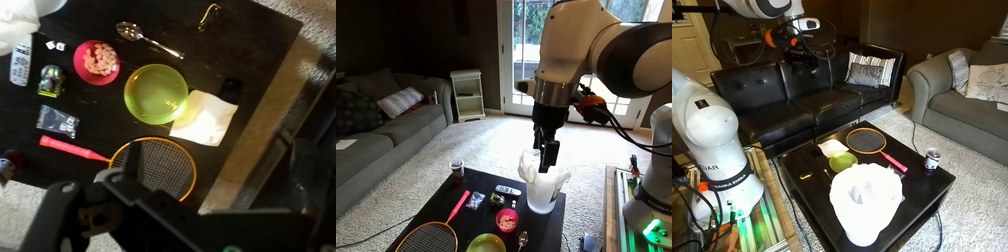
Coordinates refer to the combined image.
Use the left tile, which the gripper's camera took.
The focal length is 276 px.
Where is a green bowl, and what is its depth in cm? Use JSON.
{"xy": [156, 94], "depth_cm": 82.1}
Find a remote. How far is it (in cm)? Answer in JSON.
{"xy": [20, 64], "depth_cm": 76.5}
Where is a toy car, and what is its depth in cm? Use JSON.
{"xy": [51, 80], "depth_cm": 76.9}
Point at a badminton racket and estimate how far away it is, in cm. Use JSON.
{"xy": [165, 165], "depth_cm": 94.3}
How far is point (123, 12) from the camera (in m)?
0.730
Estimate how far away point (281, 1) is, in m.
1.092
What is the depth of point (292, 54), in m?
1.178
